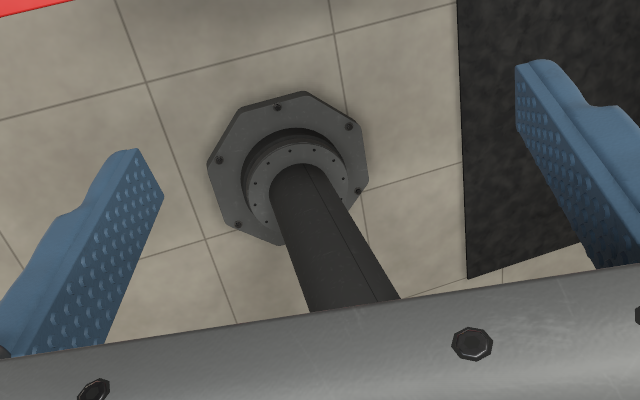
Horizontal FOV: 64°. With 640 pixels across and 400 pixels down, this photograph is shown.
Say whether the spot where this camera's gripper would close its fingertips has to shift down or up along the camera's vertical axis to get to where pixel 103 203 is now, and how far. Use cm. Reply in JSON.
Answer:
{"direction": "down", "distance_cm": 2.0}

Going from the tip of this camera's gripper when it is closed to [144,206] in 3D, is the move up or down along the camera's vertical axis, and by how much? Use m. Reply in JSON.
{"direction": "down", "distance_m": 0.021}

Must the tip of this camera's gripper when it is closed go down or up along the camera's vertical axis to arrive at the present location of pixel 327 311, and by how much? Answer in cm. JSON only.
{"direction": "down", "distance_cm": 3.4}

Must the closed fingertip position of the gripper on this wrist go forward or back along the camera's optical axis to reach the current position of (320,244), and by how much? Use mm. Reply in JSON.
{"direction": "forward", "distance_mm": 888}

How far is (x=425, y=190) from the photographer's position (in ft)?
5.504

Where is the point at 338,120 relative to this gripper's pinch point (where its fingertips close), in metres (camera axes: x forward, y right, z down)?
(1.272, 0.051, -0.202)

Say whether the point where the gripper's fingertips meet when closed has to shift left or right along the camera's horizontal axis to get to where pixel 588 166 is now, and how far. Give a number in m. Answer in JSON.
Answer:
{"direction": "right", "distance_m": 0.051}

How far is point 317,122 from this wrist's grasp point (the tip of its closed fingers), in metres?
1.274

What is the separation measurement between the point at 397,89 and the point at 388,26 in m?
0.182

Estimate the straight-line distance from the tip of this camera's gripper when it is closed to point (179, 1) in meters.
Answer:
1.206

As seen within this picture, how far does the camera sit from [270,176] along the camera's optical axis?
134.9cm

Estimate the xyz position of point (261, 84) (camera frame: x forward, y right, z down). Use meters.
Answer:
(1.367, -0.156, -0.308)

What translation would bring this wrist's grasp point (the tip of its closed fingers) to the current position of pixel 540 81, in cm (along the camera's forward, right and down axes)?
(-2.5, 5.4, -1.1)

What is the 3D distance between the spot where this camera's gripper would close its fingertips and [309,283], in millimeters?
864

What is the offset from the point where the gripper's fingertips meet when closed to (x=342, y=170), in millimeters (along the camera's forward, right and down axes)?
(1243, 61, -61)

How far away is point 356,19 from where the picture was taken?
4.425 feet

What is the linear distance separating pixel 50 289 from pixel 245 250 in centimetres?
151.5

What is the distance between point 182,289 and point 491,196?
1.068 meters

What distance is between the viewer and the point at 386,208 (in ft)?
5.486

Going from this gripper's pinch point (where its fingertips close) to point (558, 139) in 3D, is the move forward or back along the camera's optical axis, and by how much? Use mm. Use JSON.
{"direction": "back", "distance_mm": 42}
